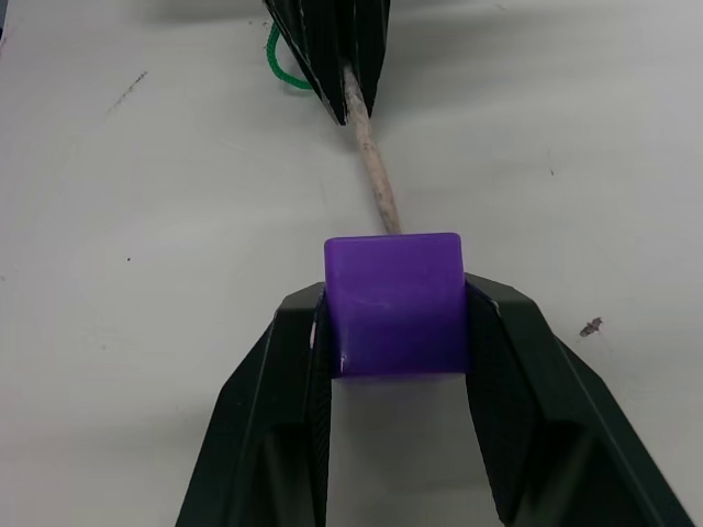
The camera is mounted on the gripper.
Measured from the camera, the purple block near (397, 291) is 8.3 centimeters away.
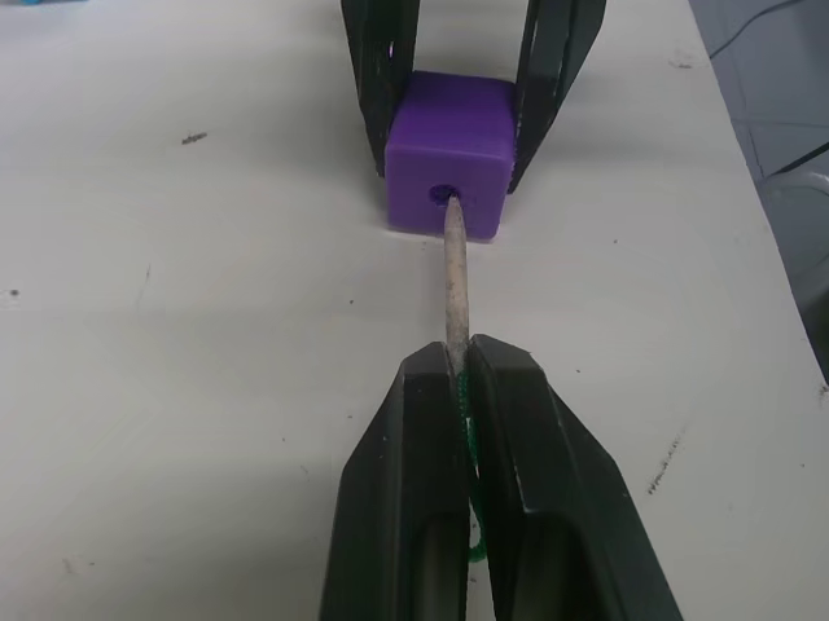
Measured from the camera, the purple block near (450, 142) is 11.2 centimeters away.
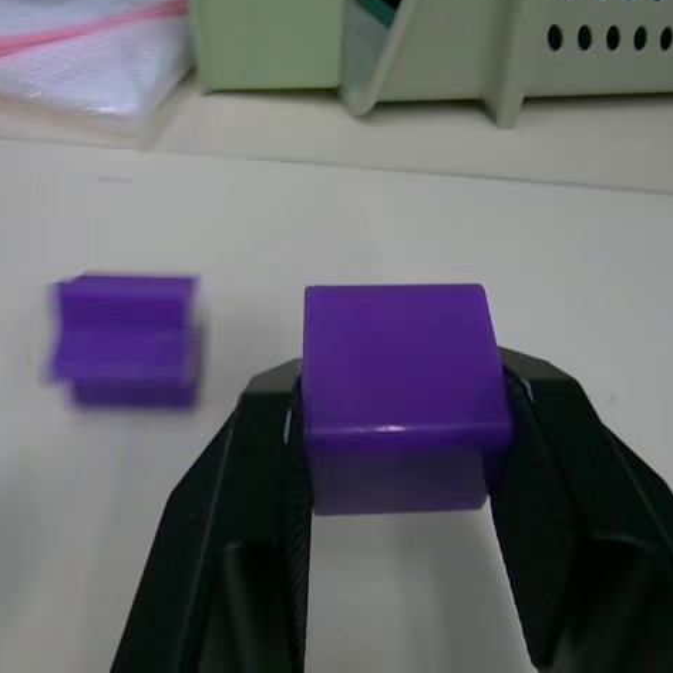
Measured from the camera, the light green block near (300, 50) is 27.7 centimeters away.
